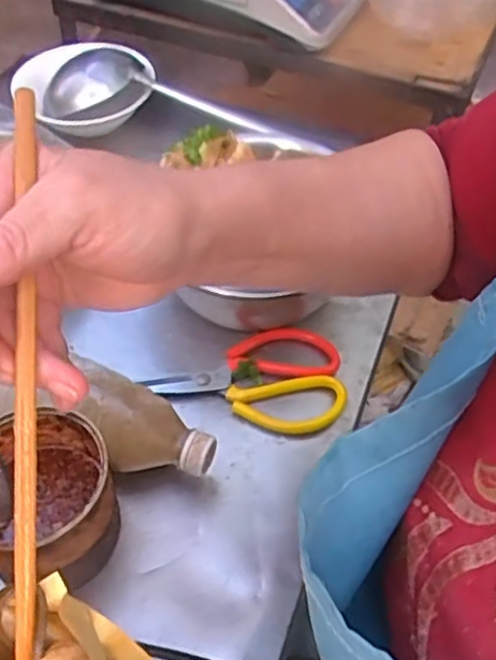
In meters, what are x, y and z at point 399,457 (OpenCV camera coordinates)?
(0.060, 0.050, 0.269)

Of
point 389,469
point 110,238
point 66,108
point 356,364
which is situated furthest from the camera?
point 66,108

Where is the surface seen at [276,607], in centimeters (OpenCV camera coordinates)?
(2.0, 19.7, 48.4)

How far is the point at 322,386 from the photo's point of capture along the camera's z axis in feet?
1.952

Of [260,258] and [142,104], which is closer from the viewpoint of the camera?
[260,258]

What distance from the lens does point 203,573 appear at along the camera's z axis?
1.621ft

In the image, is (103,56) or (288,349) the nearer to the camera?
(288,349)

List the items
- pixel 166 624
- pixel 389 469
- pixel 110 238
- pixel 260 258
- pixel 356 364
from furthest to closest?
pixel 356 364, pixel 166 624, pixel 260 258, pixel 389 469, pixel 110 238

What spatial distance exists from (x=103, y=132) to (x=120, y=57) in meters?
0.089

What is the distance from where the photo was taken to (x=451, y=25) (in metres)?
0.826

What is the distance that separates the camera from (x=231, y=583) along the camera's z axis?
49.2cm

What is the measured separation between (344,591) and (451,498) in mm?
65

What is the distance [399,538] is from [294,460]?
0.266 m

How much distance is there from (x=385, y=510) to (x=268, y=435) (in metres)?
0.291

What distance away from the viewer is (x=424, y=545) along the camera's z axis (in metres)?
0.278

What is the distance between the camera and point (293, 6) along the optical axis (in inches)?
30.62

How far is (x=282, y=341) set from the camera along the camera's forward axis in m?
0.619

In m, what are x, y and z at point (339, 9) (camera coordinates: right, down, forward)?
(0.112, -0.392, 0.820)

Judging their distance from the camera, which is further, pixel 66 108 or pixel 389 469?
pixel 66 108

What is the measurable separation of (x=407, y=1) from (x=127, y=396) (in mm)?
633

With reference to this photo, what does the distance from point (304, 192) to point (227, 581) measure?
30.8cm

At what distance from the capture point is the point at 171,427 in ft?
1.687

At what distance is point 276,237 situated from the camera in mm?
300
